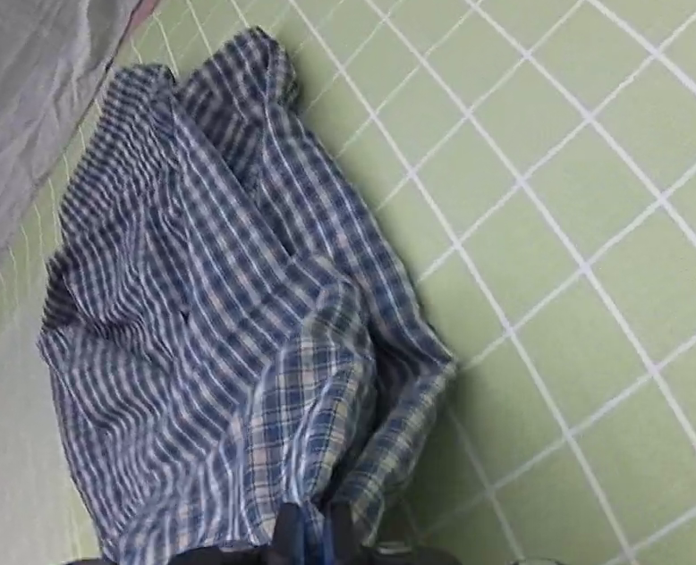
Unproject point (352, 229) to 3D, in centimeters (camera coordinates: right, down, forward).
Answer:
(0.2, -2.5, 30.6)

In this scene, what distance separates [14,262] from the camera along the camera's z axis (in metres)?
0.709

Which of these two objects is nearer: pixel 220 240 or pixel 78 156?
pixel 220 240

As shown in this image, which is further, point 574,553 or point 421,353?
point 421,353

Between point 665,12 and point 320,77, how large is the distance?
205mm

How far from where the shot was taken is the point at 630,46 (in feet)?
0.803

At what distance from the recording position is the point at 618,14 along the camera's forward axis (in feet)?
0.823

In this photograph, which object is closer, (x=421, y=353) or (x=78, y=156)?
(x=421, y=353)

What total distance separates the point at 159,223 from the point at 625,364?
291 mm

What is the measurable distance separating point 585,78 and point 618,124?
28mm

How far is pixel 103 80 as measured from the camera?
2.015ft

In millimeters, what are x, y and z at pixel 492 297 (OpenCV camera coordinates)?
(59, 5, 266)

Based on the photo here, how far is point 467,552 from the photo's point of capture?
24.4 centimetres

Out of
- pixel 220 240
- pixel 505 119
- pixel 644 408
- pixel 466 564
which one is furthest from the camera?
pixel 220 240

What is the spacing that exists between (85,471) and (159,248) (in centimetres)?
16.9

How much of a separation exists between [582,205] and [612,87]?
0.052 m

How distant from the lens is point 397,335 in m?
0.267

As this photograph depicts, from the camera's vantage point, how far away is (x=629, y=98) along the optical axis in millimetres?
241

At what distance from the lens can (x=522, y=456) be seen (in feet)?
0.785

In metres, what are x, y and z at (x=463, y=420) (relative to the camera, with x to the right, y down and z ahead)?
(0.047, 0.055, 0.262)

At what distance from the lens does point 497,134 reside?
0.283 metres

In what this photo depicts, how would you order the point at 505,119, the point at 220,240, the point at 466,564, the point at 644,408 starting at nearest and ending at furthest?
the point at 644,408, the point at 466,564, the point at 505,119, the point at 220,240

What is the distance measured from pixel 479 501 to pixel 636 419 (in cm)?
7.1
